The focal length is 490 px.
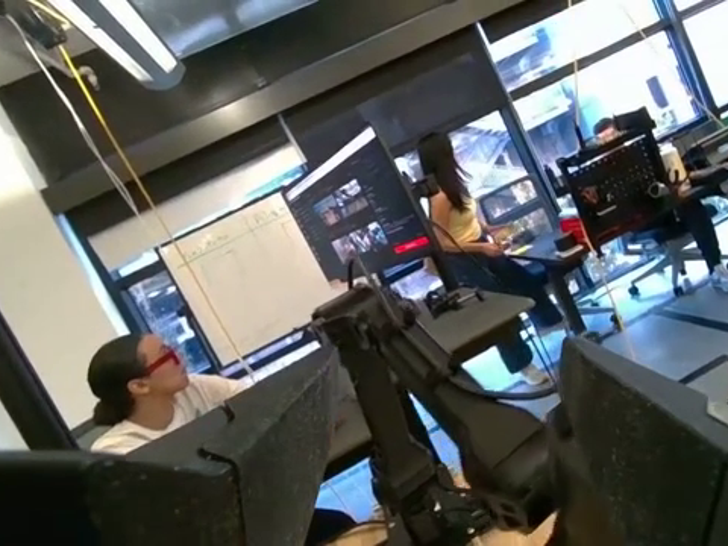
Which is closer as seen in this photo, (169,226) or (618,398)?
(618,398)

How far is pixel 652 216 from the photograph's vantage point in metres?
2.204

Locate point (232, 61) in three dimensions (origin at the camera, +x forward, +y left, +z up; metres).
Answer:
(3.396, 0.881, 1.433)

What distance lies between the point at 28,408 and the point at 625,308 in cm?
345.0

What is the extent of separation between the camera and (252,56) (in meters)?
3.404

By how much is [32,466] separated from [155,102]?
12.386 feet

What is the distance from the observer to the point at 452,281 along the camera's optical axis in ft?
4.631

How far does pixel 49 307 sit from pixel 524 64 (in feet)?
11.798

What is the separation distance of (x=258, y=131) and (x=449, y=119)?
4.464 ft

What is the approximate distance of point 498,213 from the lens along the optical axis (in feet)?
11.765

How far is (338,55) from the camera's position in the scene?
3456 millimetres

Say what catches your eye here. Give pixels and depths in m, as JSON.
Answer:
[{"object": "whiteboard", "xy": [249, 273], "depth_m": 3.199}]

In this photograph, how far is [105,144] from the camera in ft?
11.058

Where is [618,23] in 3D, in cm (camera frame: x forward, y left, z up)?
(362.2, -195.3, 192.0)

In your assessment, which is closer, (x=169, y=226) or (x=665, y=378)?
(x=665, y=378)

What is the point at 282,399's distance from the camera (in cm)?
7.6

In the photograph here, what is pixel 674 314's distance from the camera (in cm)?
283.8

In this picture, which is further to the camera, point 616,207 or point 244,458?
point 616,207
